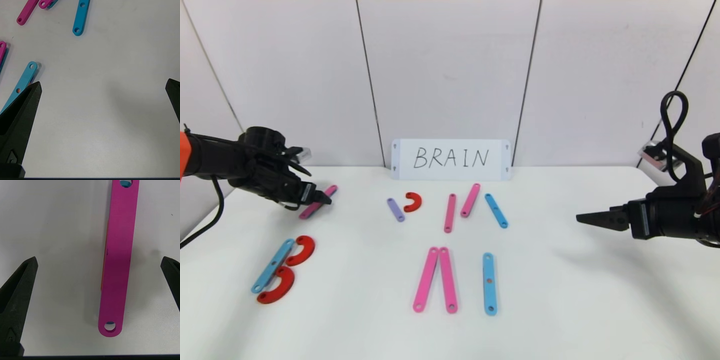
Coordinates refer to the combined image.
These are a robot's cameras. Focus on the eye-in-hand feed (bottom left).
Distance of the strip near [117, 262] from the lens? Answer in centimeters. ~12.0 centimeters.
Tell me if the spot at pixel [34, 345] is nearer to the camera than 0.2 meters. Yep.
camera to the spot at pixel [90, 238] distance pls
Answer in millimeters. ~137 millimeters.
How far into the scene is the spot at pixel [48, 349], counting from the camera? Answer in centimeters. ~14.9 centimeters.
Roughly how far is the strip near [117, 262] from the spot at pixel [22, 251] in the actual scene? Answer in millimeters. ~82 millimeters.
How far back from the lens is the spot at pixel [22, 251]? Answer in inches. ~5.5 inches.
